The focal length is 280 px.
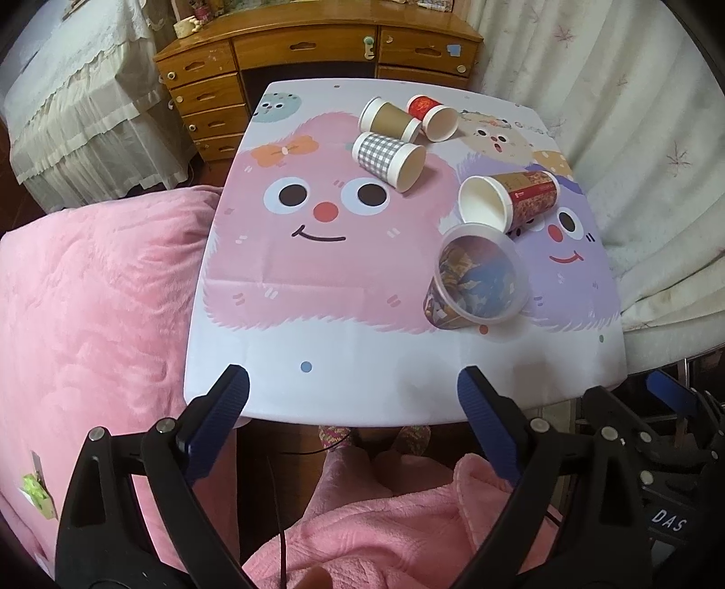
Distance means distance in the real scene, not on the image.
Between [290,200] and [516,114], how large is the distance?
1.947 ft

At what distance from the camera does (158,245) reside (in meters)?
0.51

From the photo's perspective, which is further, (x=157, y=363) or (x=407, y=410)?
(x=157, y=363)

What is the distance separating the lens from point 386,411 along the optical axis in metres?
0.29

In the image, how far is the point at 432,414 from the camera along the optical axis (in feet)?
0.96

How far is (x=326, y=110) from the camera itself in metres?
0.47

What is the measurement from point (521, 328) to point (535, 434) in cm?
31.4

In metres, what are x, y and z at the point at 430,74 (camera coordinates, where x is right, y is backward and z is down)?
(0.280, -0.787, -0.783)

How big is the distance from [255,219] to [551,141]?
679mm

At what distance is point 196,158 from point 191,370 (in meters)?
1.48

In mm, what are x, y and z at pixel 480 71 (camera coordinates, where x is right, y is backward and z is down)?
(451, -705, -772)

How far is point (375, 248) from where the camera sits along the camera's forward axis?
0.36 metres

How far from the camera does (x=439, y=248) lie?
243 millimetres

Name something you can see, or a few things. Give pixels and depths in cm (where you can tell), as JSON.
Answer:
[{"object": "brown cup", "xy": [389, 118], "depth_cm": 38.6}, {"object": "cartoon tablecloth", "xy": [317, 280], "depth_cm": 34.8}, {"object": "grey checked cup", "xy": [387, 159], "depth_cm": 34.9}, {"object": "wooden drawer desk", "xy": [317, 49], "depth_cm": 71.0}, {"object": "tall red paper cup", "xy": [510, 202], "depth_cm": 29.7}, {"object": "pink quilt", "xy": [90, 308]}]

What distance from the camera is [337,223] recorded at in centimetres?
37.7

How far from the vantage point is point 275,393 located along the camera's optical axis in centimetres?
30.0

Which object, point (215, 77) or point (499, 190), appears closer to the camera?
point (499, 190)

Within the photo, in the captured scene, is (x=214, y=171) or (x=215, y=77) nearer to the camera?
(x=215, y=77)
